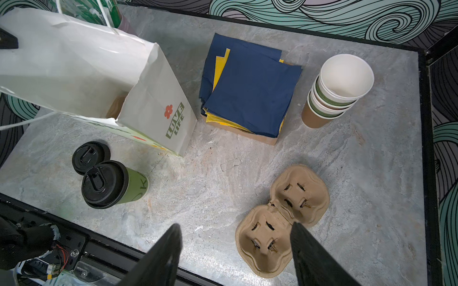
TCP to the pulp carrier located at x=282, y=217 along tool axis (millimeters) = 159
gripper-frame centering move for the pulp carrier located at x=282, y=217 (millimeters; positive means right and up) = (95, -184)
